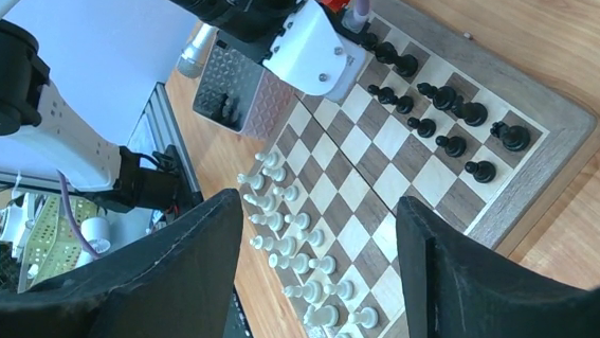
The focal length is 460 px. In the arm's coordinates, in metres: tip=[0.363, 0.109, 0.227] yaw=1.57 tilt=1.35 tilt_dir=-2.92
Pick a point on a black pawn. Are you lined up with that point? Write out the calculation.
Black pawn: at (480, 170)
Where the gripper would land, going straight down: (558, 262)
Error right in the picture ≈ -0.030 m
Error up in the picture ≈ 0.062 m
Picture right, in the arm's axes = (cos(yaw), sin(yaw)) = (cos(1.57), sin(1.57)) = (0.001, 1.000)
Picture up, in the arm's axes = (-sin(yaw), cos(yaw)) = (-1.000, 0.001)
Move = error right · picture right + error up · picture up = -0.030 · (0.001, 1.000) + 0.062 · (-1.000, 0.001) = (-0.062, -0.030) m
Target = tip + move = (0.363, 0.109) + (-0.062, -0.030) = (0.301, 0.079) m
Distance to move = √((-0.062)² + (-0.030)²) = 0.069 m
Lined up (within 0.02 m)? 0.069 ≥ 0.02, so no
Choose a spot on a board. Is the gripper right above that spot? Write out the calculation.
Board: at (360, 162)
Where the gripper would land, going straight down: (558, 262)
Error right in the picture ≈ -0.148 m
Error up in the picture ≈ 0.099 m
Picture right, in the arm's axes = (cos(yaw), sin(yaw)) = (cos(1.57), sin(1.57)) = (0.001, 1.000)
Picture up, in the arm's axes = (-sin(yaw), cos(yaw)) = (-1.000, 0.001)
Move = error right · picture right + error up · picture up = -0.148 · (0.001, 1.000) + 0.099 · (-1.000, 0.001) = (-0.099, -0.148) m
Target = tip + move = (0.363, 0.109) + (-0.099, -0.148) = (0.264, -0.039) m
Distance to move = √((-0.099)² + (-0.148)²) = 0.178 m
Lined up (within 0.02 m)? 0.178 ≥ 0.02, so no
